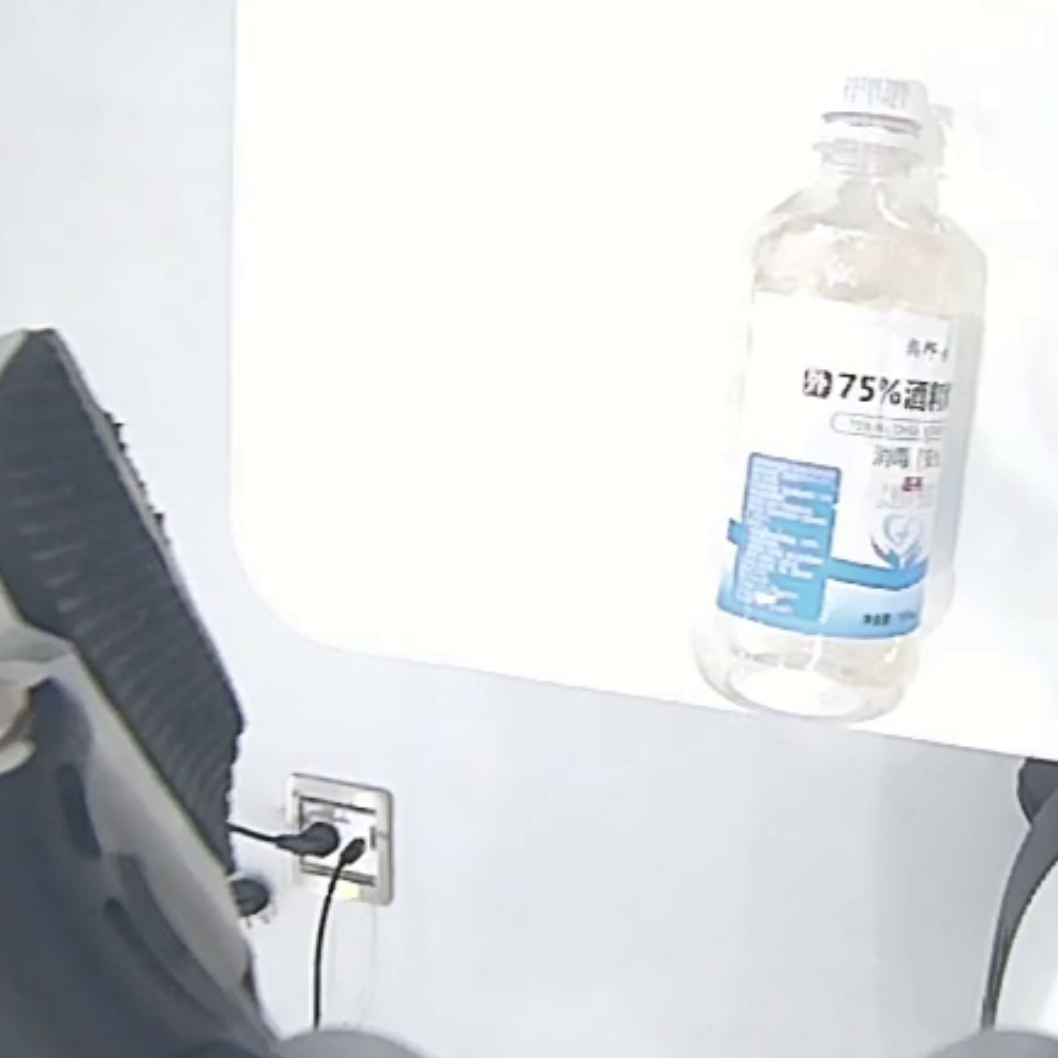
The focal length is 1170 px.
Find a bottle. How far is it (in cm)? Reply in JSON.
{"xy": [852, 417], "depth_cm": 31.2}
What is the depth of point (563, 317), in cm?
39.5
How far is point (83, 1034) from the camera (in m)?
0.068
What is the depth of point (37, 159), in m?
1.166
